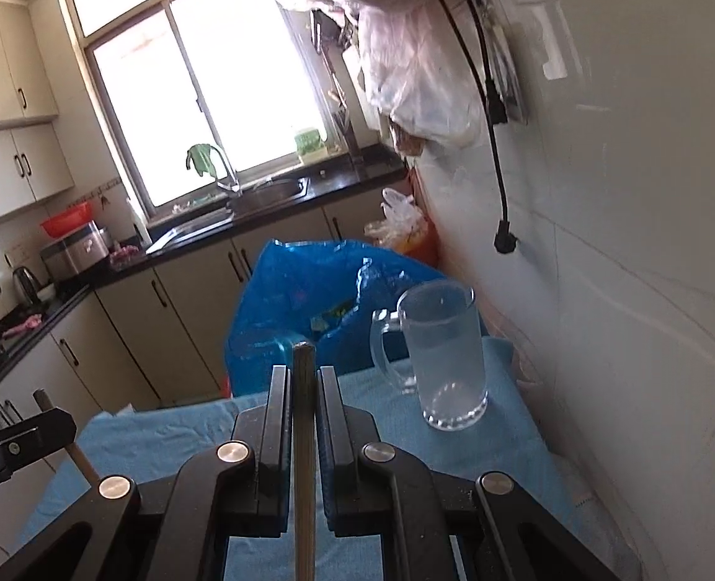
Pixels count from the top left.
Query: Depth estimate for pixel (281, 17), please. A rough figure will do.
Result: 61 inches
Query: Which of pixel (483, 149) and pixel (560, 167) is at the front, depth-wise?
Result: pixel (560, 167)
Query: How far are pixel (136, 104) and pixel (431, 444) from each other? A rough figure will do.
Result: 85 inches
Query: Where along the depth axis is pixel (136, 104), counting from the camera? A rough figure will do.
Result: 65 inches
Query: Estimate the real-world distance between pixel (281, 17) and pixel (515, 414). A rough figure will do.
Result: 78 inches
